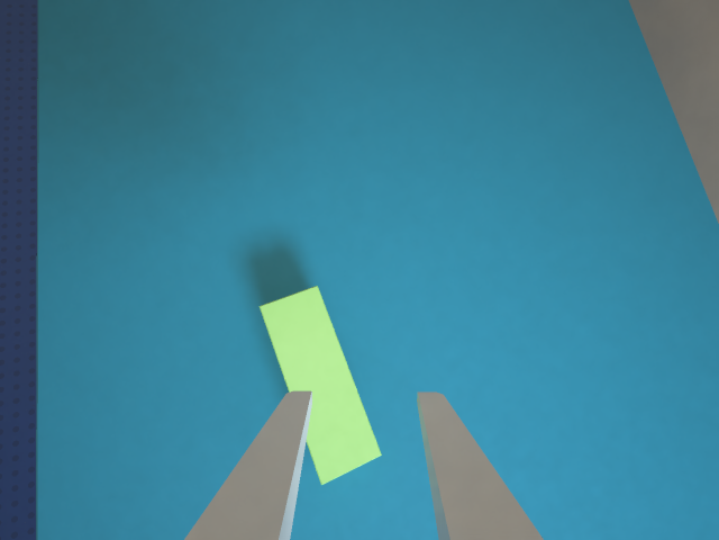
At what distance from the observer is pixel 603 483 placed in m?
0.253

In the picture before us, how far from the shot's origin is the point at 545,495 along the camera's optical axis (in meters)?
0.244

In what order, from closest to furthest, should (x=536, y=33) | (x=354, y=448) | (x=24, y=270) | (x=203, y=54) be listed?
1. (x=354, y=448)
2. (x=203, y=54)
3. (x=536, y=33)
4. (x=24, y=270)

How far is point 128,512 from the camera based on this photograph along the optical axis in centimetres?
20.3

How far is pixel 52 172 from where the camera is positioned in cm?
23.8

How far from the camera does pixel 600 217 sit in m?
0.306

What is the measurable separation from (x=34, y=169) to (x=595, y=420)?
1.530 meters

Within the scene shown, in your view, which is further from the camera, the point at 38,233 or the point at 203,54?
the point at 203,54

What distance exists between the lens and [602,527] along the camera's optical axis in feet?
0.807

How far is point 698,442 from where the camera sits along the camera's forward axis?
27.3 centimetres

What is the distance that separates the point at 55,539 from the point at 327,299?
196 millimetres

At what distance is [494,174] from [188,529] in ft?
1.054

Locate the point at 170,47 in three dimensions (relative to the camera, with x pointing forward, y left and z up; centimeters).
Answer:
(27.4, 14.4, 16.8)

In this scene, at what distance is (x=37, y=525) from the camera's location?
195mm

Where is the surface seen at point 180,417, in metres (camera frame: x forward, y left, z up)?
(0.218, 0.108, -0.089)

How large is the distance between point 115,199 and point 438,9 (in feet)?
1.034

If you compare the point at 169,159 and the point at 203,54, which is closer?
the point at 169,159

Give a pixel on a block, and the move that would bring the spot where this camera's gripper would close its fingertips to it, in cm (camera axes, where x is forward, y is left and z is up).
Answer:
[328,380], offset (9.3, 1.8, -2.4)
